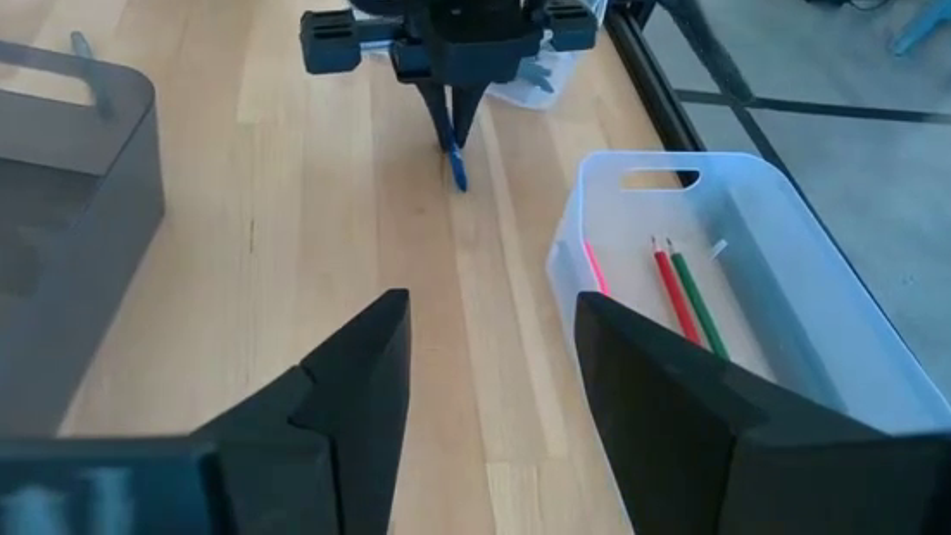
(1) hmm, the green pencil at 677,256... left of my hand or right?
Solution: right
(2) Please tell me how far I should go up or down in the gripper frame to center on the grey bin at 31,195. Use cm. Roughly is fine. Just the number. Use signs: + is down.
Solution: 4
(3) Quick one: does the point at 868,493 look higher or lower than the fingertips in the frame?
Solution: lower
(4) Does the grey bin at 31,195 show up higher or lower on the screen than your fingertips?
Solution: higher
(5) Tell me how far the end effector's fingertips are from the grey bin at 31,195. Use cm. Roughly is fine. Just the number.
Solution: 33
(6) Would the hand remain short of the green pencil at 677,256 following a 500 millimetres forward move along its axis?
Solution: nope
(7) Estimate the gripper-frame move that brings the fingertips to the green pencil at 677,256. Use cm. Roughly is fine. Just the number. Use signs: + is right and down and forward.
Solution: 14, 10, 24
